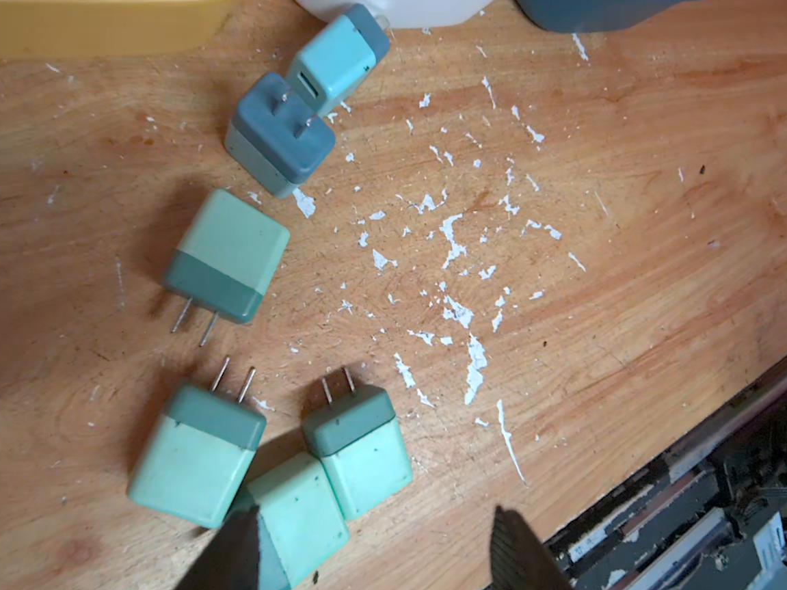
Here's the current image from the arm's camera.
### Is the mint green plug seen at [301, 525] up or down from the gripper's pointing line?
down

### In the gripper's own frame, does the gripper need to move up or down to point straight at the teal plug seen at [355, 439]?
down

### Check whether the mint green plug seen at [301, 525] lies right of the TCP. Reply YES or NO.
NO

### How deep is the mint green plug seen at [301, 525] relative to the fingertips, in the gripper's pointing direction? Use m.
0.069 meters

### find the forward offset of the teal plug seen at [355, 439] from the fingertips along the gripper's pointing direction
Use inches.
3.8 inches

